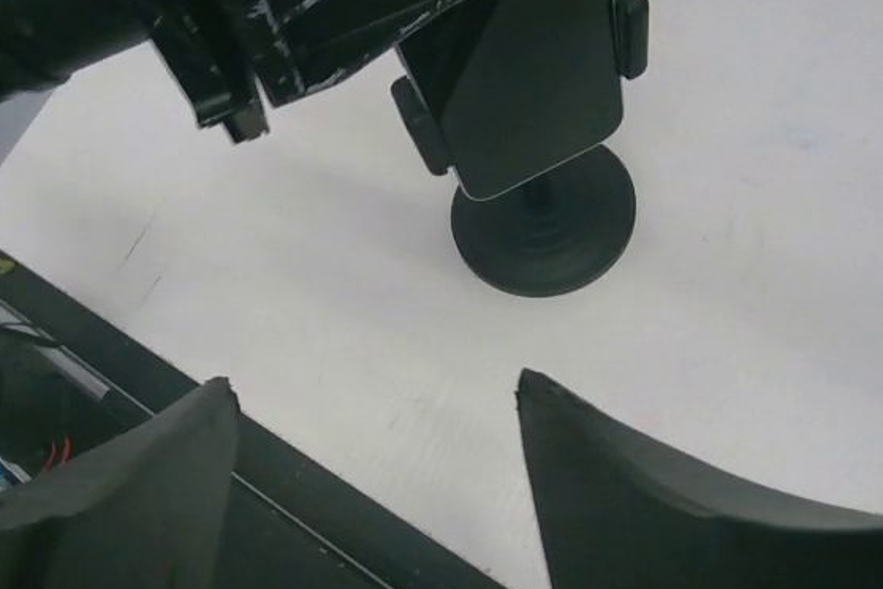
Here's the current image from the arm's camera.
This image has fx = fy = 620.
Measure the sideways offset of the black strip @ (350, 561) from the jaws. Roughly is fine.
left: 17 millimeters

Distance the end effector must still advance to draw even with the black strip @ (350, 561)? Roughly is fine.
~34 millimeters

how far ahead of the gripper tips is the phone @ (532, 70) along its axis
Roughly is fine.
~129 millimeters

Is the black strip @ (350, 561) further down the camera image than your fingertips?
yes

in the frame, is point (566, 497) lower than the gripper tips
yes

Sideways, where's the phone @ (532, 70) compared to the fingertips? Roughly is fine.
right: 55 millimeters

